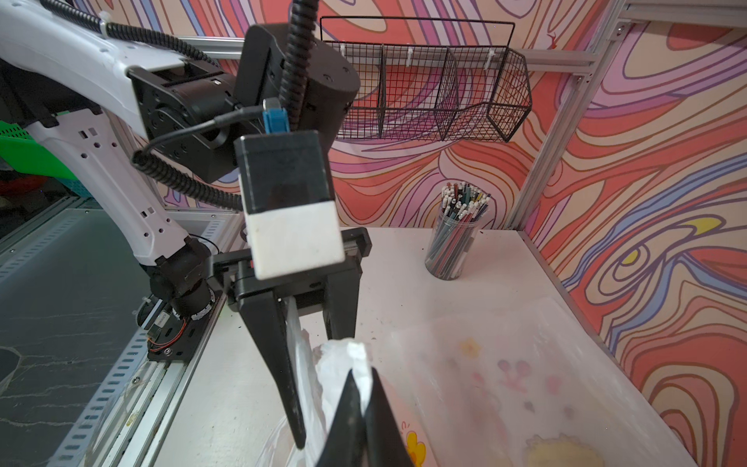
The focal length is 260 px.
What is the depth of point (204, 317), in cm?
48.3
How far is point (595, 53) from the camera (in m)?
0.507
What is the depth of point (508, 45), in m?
0.519
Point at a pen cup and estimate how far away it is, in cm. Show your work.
Position in the image: (452, 236)
Endpoints: (430, 241), (466, 253)
Apparent span = √((466 − 430)² + (253 − 241)²) = 38 px
Physical span ≈ 7.7 cm
Distance from the camera = focal length × physical span / apparent span = 260 × 7.7 / 38 = 52.7 cm
